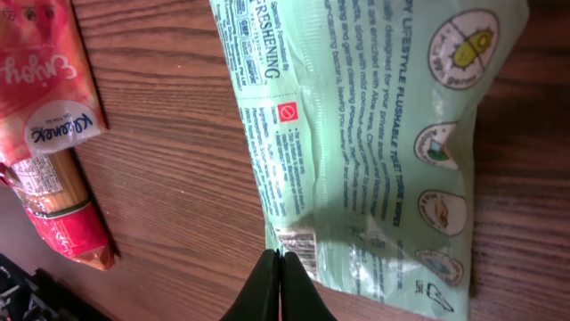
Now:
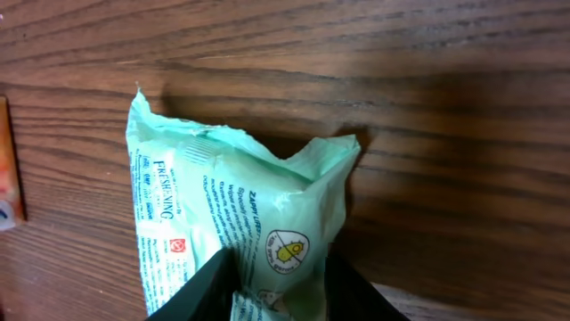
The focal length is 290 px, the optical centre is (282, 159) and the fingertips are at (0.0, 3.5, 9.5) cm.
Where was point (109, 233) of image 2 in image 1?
[184, 132]
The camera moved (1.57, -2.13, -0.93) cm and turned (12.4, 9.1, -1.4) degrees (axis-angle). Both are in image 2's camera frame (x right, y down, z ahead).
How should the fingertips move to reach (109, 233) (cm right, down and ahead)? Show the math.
Match in image 1: (184, 132)
Lens distortion: small
Corrected for the turn = (184, 132) rotated by (-12.4, -9.1, 1.4) degrees = (129, 192)
Shift in y = 192 - 233 = -41 px
Pixels from centre = 192 - 159 = 33 px
Depth = (focal length * move down - pixels from centre * move ahead) / shift = (290 * (-2.13) - 33 * (-0.93)) / (-41) = (-617.7 - (-30.69)) / (-41) = -587.01 / (-41) = 14.3 cm
Right of the camera = (x - centre x) * depth / focal length = (109 - 282) * 14.3 / 290 = -8.5 cm
Down from the camera = (y - centre y) * depth / focal length = (233 - 159) * 14.3 / 290 = 3.6 cm
Offset = (right, down, depth) - fingertips = (-8.5, 3.6, 14.3) - (0.0, 3.5, 9.5) = (-8.5, 0.1, 4.8) cm
Would closing now pinch that exact spot? no
